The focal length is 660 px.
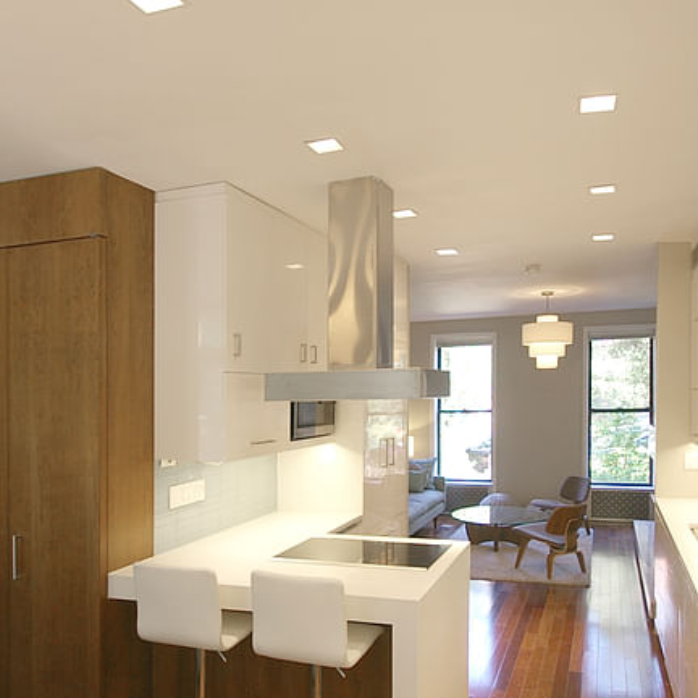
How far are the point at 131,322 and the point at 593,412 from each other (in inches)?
273

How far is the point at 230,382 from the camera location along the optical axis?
3.25 m

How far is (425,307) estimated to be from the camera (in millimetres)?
7934

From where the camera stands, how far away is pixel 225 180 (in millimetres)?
3218

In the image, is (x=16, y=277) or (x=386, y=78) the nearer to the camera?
(x=386, y=78)

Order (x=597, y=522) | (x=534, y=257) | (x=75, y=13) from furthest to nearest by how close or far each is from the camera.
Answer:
1. (x=597, y=522)
2. (x=534, y=257)
3. (x=75, y=13)

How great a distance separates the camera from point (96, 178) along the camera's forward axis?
3025mm

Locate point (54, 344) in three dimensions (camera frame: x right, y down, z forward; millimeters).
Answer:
(-1306, -11, 3030)

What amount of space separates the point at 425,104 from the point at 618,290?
4841mm

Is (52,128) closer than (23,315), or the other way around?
(52,128)

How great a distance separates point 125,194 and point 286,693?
242 centimetres

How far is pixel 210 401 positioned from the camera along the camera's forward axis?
3.21 m

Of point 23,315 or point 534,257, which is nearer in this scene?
point 23,315

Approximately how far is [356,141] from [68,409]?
1.70m

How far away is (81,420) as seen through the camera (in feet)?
9.68

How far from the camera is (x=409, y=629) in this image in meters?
2.47

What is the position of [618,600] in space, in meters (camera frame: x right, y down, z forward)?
(2.27, 2.12, 5.29)

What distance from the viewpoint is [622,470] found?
835 centimetres

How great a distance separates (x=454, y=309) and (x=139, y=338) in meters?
5.50

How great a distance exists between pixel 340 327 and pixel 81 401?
4.03 ft

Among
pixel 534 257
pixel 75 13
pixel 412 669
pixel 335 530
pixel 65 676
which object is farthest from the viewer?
pixel 534 257

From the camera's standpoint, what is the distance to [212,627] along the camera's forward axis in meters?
2.58

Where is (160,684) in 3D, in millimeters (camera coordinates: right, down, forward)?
(-902, 1615, 3128)
